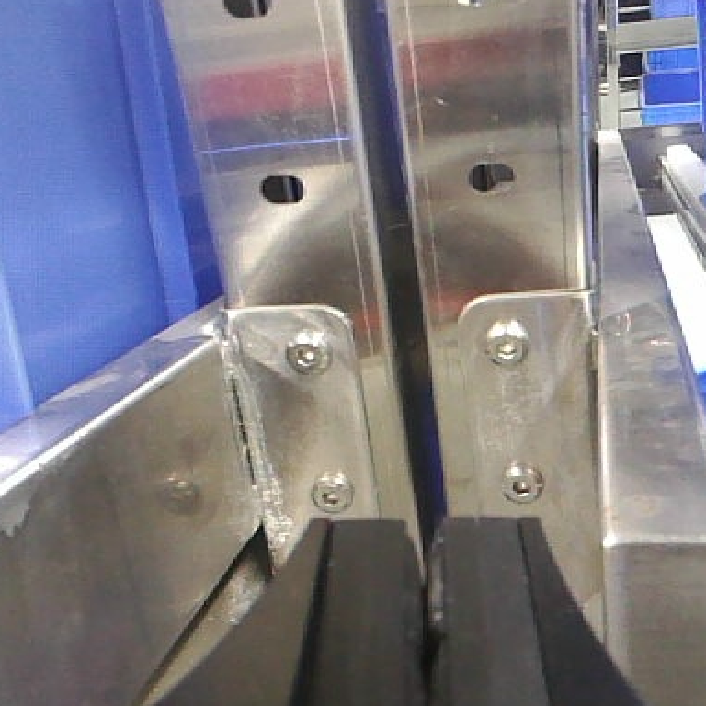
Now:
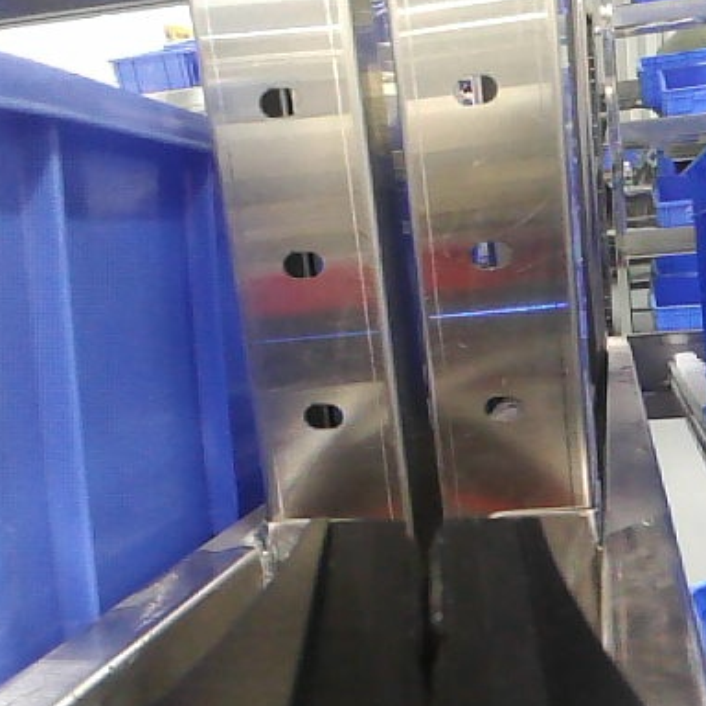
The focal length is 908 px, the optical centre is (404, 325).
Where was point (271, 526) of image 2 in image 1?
[230, 315]
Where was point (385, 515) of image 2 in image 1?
[356, 302]
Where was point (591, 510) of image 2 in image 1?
[585, 291]
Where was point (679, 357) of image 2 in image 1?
[671, 150]
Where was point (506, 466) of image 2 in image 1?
[492, 245]
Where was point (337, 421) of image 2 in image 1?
[299, 195]
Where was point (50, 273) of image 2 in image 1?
out of view
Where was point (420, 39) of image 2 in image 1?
out of view
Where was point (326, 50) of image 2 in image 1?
out of view
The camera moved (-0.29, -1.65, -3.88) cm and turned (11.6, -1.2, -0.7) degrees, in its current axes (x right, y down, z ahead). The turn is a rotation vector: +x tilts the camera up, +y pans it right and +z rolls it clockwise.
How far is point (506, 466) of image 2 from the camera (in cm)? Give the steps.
Match in image 1: (492, 245)
Lens distortion: small
Without the rotation = (492, 245) rotated by (-11.6, 1.2, 0.7) degrees = (511, 431)
Disparity in y = 431 - 466 = -35 px
Pixels from centre = 431 - 325 = 106 px
Depth = (focal length · move down - pixels from centre · move ahead) / disparity = (908 · (-1.65) - 106 · (-3.88)) / (-35) = (-1498.2 - (-411.28)) / (-35) = -1086.92 / (-35) = 31.1 cm
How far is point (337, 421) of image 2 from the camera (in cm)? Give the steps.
Match in image 1: (299, 195)
Lens distortion: small
Without the rotation = (299, 195) rotated by (-11.6, 1.2, 0.7) degrees = (320, 379)
Disparity in y = 379 - 421 = -42 px
Pixels from centre = 379 - 325 = 54 px
Depth = (focal length · move down - pixels from centre · move ahead) / disparity = (908 · (-1.65) - 54 · (-3.88)) / (-42) = (-1498.2 - (-209.52)) / (-42) = -1288.68 / (-42) = 30.7 cm
